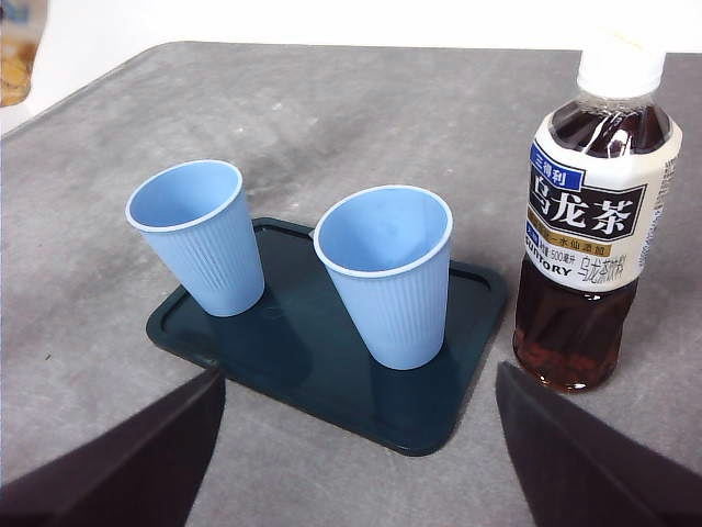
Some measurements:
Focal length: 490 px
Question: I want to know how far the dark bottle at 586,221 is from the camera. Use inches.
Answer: That's 8.7 inches.

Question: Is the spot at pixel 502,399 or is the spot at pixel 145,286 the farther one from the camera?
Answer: That would be the spot at pixel 145,286.

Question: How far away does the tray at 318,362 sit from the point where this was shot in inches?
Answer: 14.2 inches from the camera.

